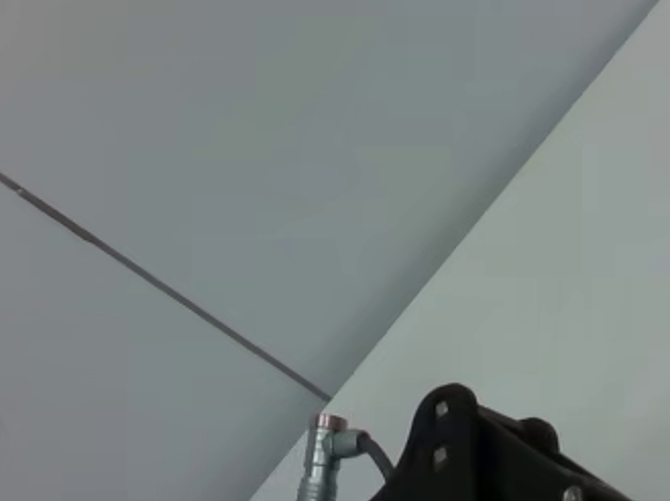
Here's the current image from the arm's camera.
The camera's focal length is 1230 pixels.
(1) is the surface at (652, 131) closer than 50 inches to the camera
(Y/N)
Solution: Y
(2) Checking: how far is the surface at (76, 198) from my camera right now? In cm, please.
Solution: 66.4 centimeters from the camera.
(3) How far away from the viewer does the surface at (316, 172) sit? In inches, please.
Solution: 27.9 inches or so.
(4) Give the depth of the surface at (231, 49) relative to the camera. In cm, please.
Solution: The depth is 66.9 centimeters.
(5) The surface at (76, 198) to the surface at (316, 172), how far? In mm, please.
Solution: Estimated: 135 millimeters.
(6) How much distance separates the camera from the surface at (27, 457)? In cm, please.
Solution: That's 70.1 centimeters.
